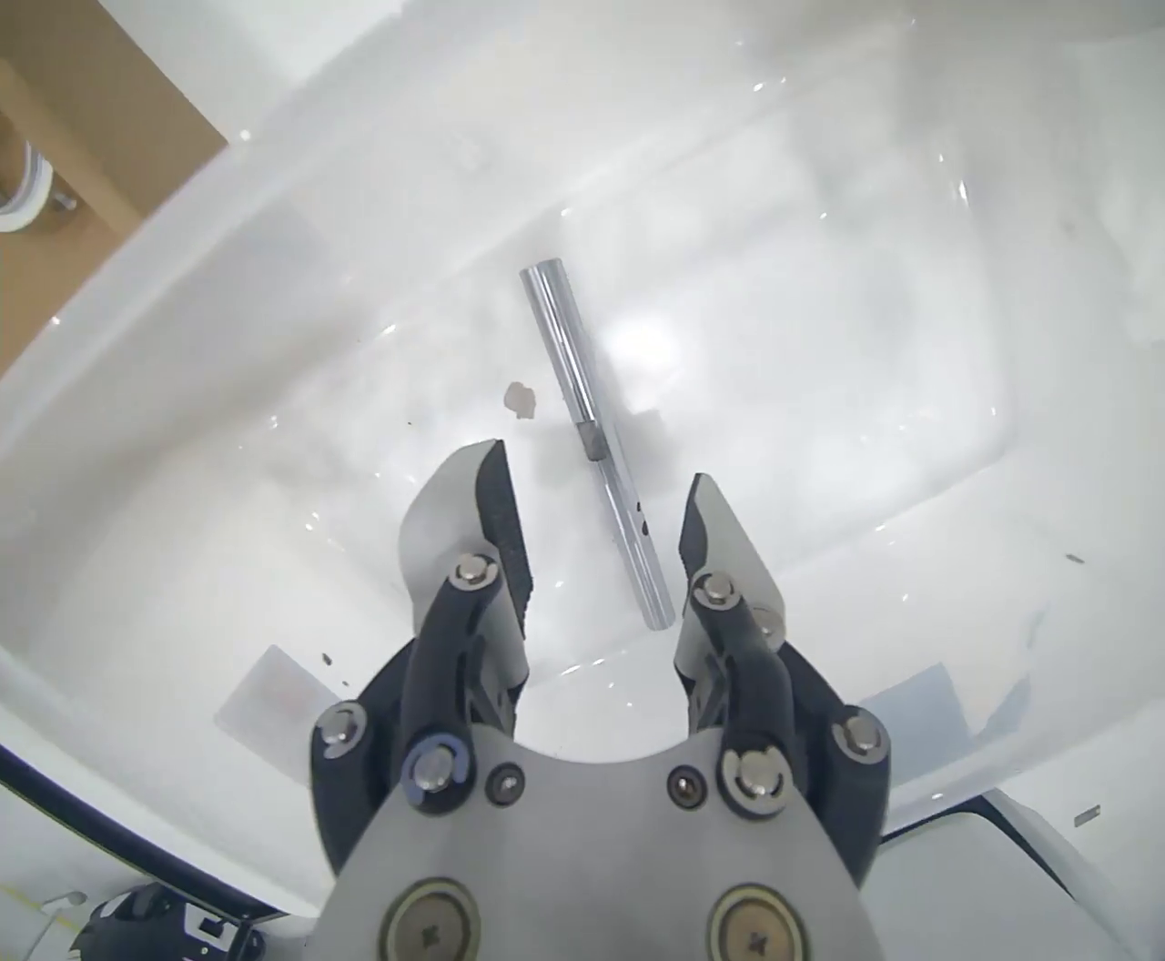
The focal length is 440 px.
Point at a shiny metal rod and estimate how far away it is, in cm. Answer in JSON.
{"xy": [548, 288], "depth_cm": 14.3}
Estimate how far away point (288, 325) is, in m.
0.140
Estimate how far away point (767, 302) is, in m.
0.151
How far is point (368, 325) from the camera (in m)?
0.146
